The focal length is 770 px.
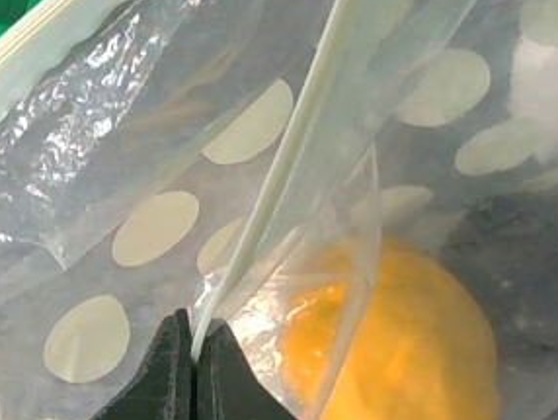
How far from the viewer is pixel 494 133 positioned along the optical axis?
286mm

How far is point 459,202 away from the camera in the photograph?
293 millimetres

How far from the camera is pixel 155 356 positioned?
0.118 meters

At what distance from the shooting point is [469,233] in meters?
0.300

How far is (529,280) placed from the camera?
0.998 ft

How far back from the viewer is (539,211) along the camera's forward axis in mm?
301

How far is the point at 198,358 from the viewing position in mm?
119
